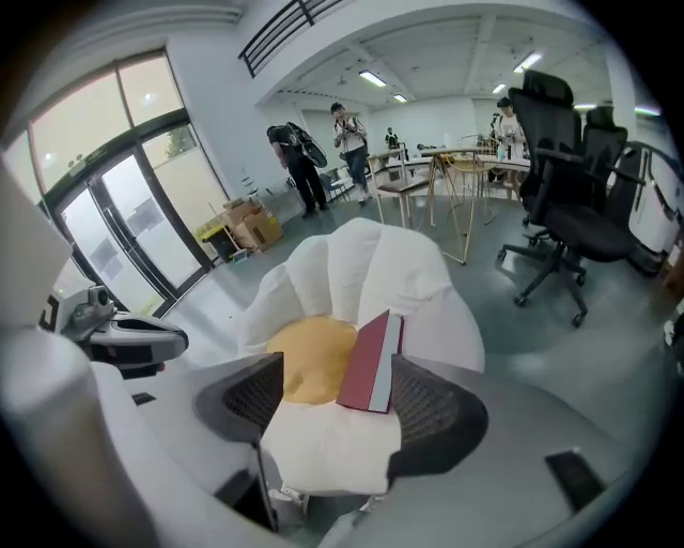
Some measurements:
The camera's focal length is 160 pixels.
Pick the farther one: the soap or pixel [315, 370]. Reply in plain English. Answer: I don't see the soap anywhere in the frame.
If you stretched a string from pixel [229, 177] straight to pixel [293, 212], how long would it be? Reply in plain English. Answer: Between pixel [229, 177] and pixel [293, 212], the distance is 4.4 ft.
